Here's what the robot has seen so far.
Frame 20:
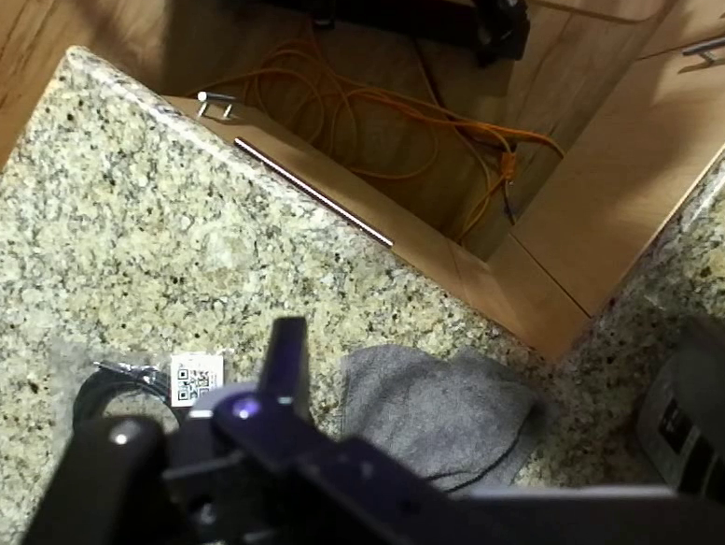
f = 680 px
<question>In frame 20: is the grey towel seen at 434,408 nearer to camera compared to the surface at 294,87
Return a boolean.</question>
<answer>true</answer>
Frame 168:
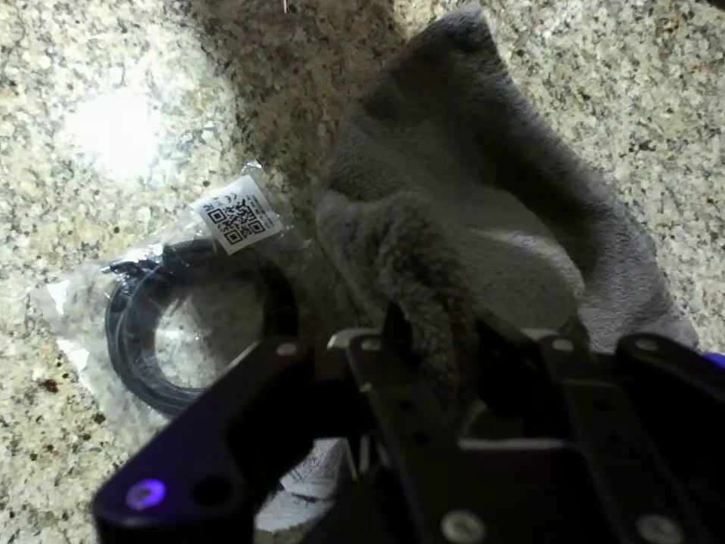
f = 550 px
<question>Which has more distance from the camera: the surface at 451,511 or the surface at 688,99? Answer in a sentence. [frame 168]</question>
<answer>Of the surface at 688,99 and the surface at 451,511, the one farther from the camera is the surface at 688,99.</answer>
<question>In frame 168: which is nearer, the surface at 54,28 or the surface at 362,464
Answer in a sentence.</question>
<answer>Depth-wise, of the surface at 54,28 and the surface at 362,464, the nearer is the surface at 362,464.</answer>
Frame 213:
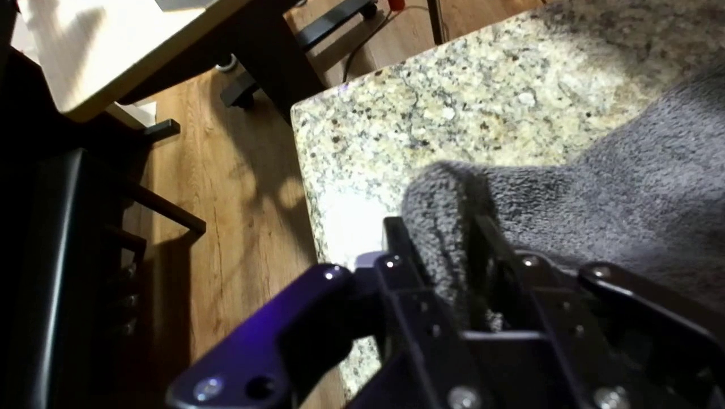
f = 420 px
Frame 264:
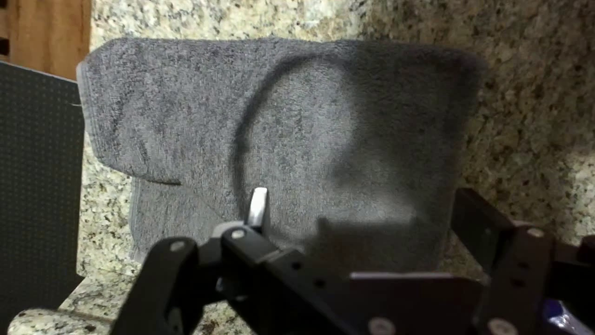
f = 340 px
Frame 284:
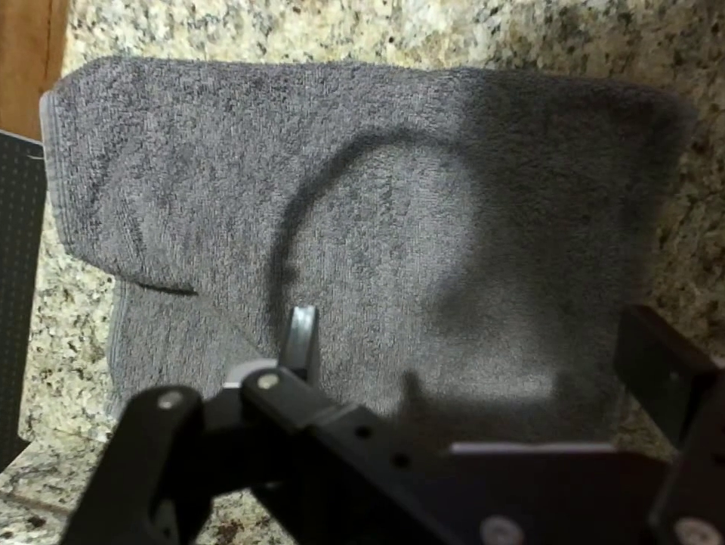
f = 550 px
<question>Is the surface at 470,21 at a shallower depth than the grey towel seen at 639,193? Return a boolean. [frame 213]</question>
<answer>false</answer>
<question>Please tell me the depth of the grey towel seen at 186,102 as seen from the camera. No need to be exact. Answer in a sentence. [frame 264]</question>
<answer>Seen from the camera, the grey towel seen at 186,102 lies at a depth of 37 cm.</answer>
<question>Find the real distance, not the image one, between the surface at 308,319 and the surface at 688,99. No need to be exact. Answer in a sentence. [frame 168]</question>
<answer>Measured in 3D, the distance from the surface at 308,319 to the surface at 688,99 is 36 cm.</answer>
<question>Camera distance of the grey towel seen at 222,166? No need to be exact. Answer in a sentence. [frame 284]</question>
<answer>Looking through the camera, the grey towel seen at 222,166 is about 38 cm away.</answer>
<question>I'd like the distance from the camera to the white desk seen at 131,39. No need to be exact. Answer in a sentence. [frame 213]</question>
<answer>Looking through the camera, the white desk seen at 131,39 is about 47 cm away.</answer>
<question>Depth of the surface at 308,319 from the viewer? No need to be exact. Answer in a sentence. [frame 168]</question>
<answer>In camera coordinates, the surface at 308,319 has a depth of 40 cm.</answer>
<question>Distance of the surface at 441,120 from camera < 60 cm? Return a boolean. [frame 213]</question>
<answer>true</answer>
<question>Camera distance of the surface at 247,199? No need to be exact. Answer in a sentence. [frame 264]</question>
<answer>The range from the camera to the surface at 247,199 is 40 cm.</answer>
